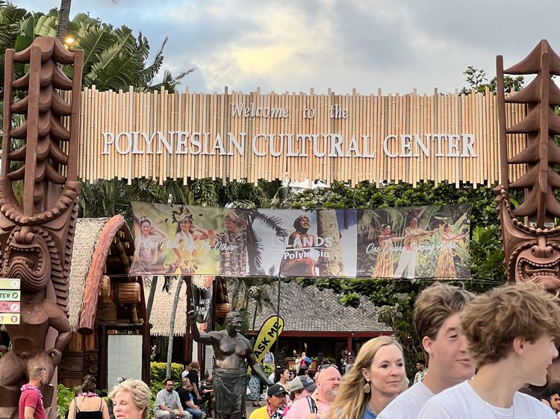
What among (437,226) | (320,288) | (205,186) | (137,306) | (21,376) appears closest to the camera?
(21,376)

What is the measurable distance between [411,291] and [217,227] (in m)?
10.4

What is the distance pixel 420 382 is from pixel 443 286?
426mm

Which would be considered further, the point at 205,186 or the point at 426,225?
the point at 205,186

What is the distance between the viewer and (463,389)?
116 inches

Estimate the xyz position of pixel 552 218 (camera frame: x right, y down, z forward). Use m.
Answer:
(3.45, 0.12, 11.52)

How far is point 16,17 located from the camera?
24375 millimetres

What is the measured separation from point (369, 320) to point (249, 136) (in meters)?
29.3

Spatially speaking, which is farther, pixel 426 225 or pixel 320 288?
pixel 320 288

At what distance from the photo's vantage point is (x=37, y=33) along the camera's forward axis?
2303 centimetres

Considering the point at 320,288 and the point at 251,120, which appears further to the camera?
the point at 320,288

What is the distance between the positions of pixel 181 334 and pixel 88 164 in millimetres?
20235

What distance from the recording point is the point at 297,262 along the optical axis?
44.2ft

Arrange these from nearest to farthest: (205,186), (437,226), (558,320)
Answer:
(558,320) < (437,226) < (205,186)

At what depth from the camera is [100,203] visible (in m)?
26.8

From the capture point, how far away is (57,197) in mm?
11477

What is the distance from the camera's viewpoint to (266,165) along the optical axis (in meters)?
12.4

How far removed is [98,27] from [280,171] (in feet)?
45.4

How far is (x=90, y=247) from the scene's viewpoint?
1759cm

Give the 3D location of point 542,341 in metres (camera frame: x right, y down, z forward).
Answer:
(0.83, 0.42, 2.90)

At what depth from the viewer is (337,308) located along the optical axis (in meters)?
42.3

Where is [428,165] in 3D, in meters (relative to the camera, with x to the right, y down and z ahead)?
(2.01, -0.60, 12.33)

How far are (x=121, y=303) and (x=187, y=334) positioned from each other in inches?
291
